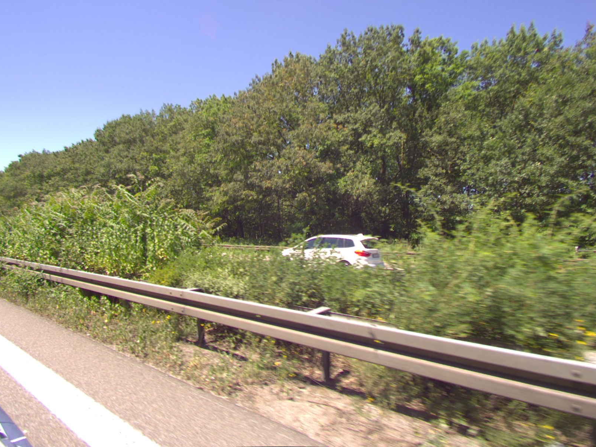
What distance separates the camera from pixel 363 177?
29352 millimetres

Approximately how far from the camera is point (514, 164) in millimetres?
24894

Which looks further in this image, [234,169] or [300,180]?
[234,169]

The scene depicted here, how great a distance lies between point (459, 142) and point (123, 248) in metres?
30.0

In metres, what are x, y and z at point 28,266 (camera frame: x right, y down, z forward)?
(-5.82, 0.90, 7.77)

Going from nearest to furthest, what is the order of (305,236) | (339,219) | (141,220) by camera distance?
(305,236) → (141,220) → (339,219)

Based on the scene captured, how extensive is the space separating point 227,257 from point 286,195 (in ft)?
83.7

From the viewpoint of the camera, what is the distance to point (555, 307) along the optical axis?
241 cm

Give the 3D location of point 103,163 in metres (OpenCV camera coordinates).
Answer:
(-27.78, -8.34, 51.86)

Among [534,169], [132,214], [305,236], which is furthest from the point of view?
[534,169]

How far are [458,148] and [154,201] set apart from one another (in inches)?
1183

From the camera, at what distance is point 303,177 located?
1213 inches

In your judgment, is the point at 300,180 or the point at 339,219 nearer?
the point at 300,180

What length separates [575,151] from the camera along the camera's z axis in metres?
20.1

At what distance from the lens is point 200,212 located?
24.4 feet

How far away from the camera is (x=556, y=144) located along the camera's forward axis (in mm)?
21639

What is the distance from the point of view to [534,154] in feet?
75.4

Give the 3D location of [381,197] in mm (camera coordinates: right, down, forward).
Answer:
(6741, -2058, 30500)

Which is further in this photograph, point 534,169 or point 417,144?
point 417,144

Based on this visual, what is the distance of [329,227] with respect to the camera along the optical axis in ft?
105

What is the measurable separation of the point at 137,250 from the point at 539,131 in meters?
25.6

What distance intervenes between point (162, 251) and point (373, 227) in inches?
1110

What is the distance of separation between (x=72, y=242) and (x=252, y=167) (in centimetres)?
2953
